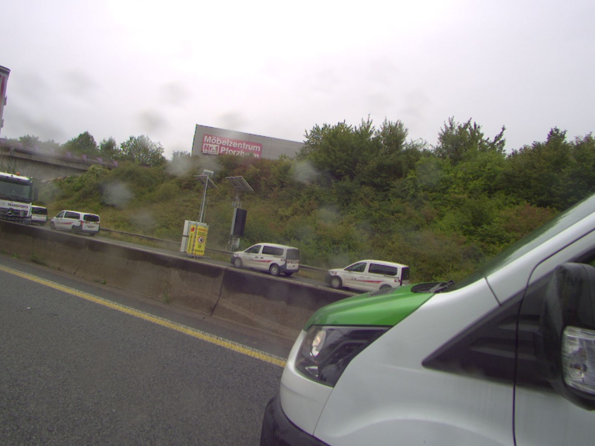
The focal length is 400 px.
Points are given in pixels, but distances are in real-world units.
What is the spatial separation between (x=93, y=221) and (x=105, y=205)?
1533 cm

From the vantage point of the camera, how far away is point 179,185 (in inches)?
1964

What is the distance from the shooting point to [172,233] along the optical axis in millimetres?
33983

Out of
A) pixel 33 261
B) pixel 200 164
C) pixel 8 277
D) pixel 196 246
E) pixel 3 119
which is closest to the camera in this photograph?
pixel 8 277

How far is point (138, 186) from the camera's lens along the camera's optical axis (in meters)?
47.7

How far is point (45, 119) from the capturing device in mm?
8316

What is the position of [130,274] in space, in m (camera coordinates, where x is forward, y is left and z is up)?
(7.92, 3.37, -0.99)

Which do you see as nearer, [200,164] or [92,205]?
[92,205]

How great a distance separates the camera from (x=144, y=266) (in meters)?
7.82

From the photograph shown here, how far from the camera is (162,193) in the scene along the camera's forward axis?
48021mm

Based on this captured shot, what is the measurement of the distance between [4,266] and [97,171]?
167 feet

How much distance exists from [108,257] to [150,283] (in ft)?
4.87

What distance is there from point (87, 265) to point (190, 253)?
64.1 feet

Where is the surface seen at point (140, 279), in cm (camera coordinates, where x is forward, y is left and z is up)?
(774, 310, -106)

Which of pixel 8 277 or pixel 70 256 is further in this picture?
pixel 70 256

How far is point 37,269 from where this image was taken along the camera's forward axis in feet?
28.1

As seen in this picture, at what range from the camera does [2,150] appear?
9.79m

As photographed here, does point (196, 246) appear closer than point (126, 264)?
No

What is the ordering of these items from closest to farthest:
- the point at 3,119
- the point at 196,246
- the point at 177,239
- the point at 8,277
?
the point at 8,277 → the point at 3,119 → the point at 196,246 → the point at 177,239

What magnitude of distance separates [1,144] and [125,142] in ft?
233

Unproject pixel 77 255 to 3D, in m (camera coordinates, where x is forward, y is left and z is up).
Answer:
(8.88, 5.01, -0.71)

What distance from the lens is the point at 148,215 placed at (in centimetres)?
4239

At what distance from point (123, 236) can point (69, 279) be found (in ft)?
95.1
